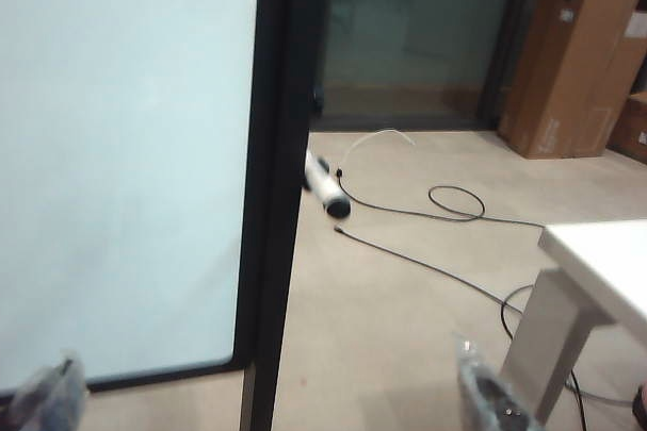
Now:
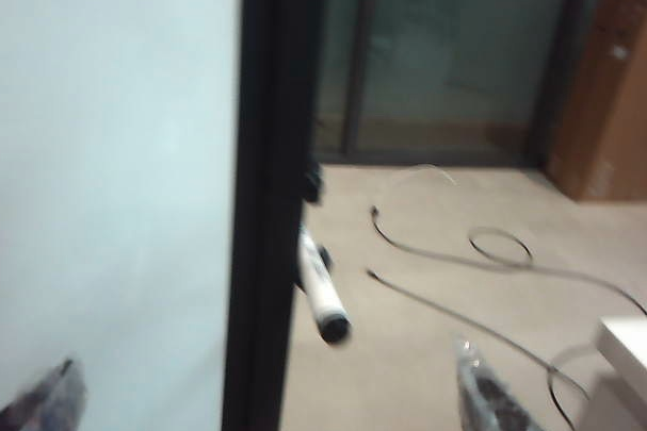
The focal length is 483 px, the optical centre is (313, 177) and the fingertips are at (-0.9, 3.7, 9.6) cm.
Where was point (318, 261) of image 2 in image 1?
[319, 167]
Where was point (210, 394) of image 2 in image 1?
[227, 289]
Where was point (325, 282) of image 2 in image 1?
[327, 179]
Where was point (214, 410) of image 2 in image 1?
[230, 303]
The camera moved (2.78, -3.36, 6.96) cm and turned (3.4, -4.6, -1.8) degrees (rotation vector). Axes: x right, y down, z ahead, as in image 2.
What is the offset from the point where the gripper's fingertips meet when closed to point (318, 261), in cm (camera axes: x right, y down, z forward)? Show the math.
Same point in image 1: (319, 167)
Lens distortion: small
Without the rotation = (319, 167) rotated by (-3.4, 4.6, 1.8) degrees = (358, 197)
Parallax in y = 197 − 261 = -64 px
Pixels from centre = 197 − 177 = 20 px
Depth = (focal length × move down − pixels from centre × move ahead) ÷ parallax = (483 × (-3.36) − 20 × 6.96) ÷ (-64) = (-1622.88 − 139.2) ÷ (-64) = -1762.08 ÷ (-64) = 27.5 cm
Right of the camera = (x − centre x) × depth ÷ focal length = (318 − 313) × 27.5 ÷ 483 = 0.3 cm
Down from the camera = (y − centre y) × depth ÷ focal length = (261 − 177) × 27.5 ÷ 483 = 4.8 cm
From the fingertips = (right, down, depth) − fingertips = (0.3, 4.8, 27.5) − (-0.9, 3.7, 9.6) = (1.2, 1.1, 17.9) cm
Between the fingers? no
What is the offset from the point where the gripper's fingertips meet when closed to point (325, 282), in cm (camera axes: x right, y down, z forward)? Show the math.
Same point in image 1: (327, 179)
Lens distortion: small
Without the rotation = (327, 179) rotated by (-3.4, 4.6, 1.8) degrees = (366, 209)
Parallax in y = 209 − 282 = -73 px
Pixels from centre = 209 − 177 = 32 px
Depth = (focal length × move down − pixels from centre × move ahead) ÷ parallax = (483 × (-3.36) − 32 × 6.96) ÷ (-73) = (-1622.88 − 222.72) ÷ (-73) = -1845.6 ÷ (-73) = 25.3 cm
Right of the camera = (x − centre x) × depth ÷ focal length = (325 − 313) × 25.3 ÷ 483 = 0.6 cm
Down from the camera = (y − centre y) × depth ÷ focal length = (282 − 177) × 25.3 ÷ 483 = 5.5 cm
From the fingertips = (right, down, depth) − fingertips = (0.6, 5.5, 25.3) − (-0.9, 3.7, 9.6) = (1.5, 1.8, 15.7) cm
Between the fingers? no
